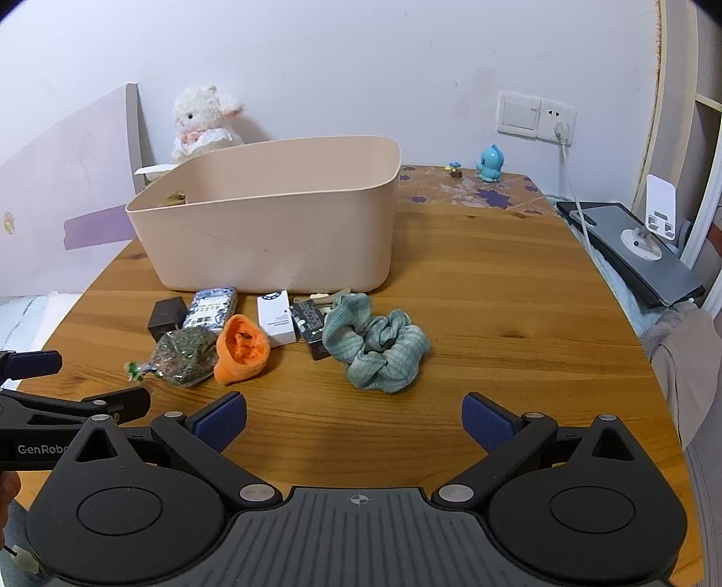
range to point (x=78, y=379) = 11 inches.
point (x=158, y=334) vs point (x=597, y=83) nearer = Point (x=158, y=334).
farther from viewpoint point (x=509, y=450) vs point (x=304, y=216) = Point (x=304, y=216).
camera proximity point (x=270, y=472) vs point (x=535, y=518) = Point (x=535, y=518).
distance between point (x=270, y=472) and point (x=597, y=83) = 34 inches.
